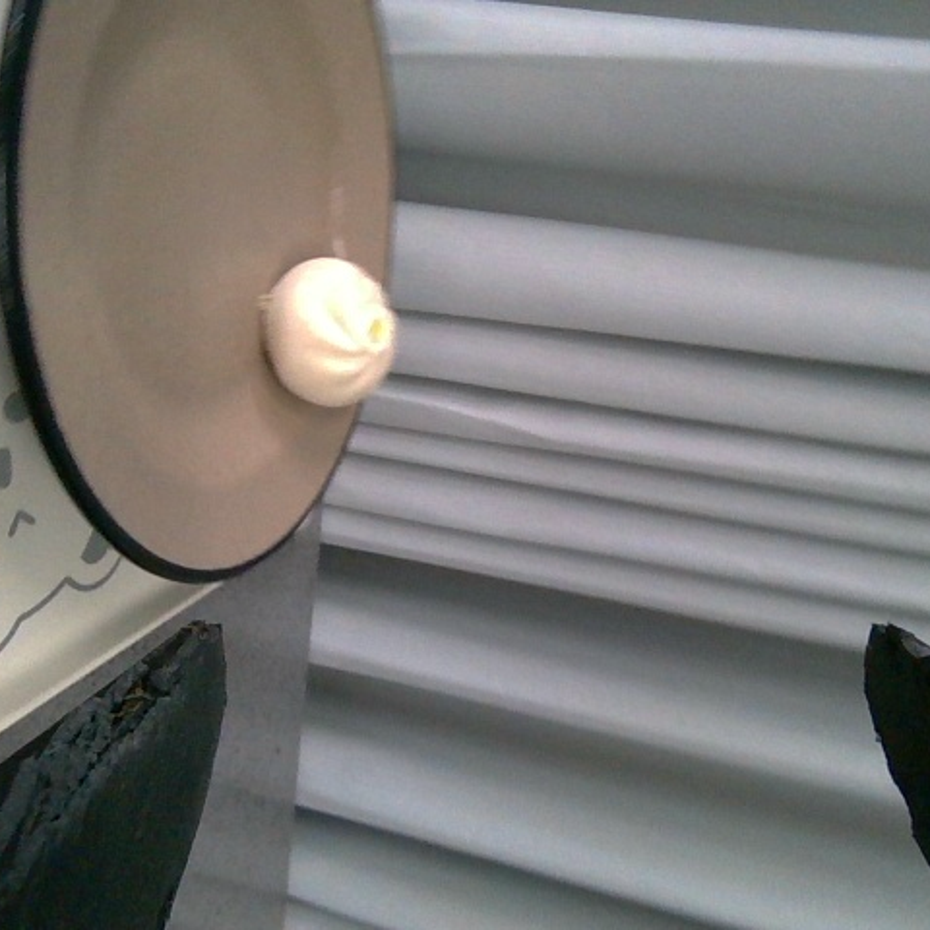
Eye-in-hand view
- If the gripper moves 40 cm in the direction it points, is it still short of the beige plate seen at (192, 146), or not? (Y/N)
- N
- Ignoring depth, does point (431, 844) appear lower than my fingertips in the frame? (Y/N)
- Y.
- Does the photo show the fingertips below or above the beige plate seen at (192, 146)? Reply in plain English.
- In the photo, the fingertips are below the beige plate seen at (192, 146).
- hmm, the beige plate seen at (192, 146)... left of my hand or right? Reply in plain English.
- From the hand's current position, the beige plate seen at (192, 146) is to the left.
